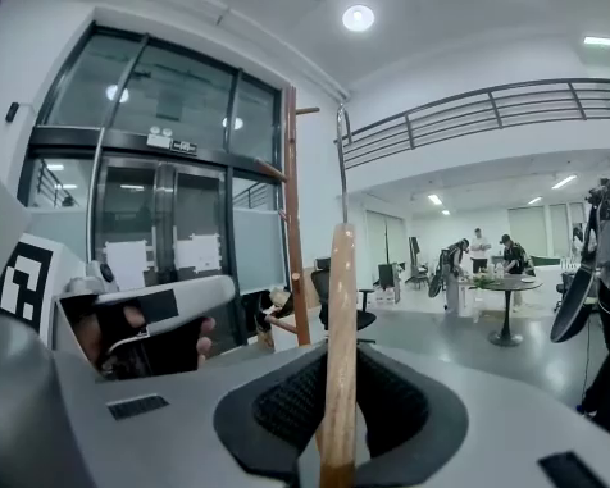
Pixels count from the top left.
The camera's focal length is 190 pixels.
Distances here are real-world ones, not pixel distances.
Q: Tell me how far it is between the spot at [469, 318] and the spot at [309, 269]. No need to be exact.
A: ~295 cm
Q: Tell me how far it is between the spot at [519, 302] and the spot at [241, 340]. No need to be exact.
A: ~479 cm
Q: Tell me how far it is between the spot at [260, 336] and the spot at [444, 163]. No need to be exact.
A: ~394 cm
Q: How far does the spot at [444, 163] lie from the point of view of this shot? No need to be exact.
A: ~249 cm
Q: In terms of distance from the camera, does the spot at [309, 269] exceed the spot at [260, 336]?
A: yes
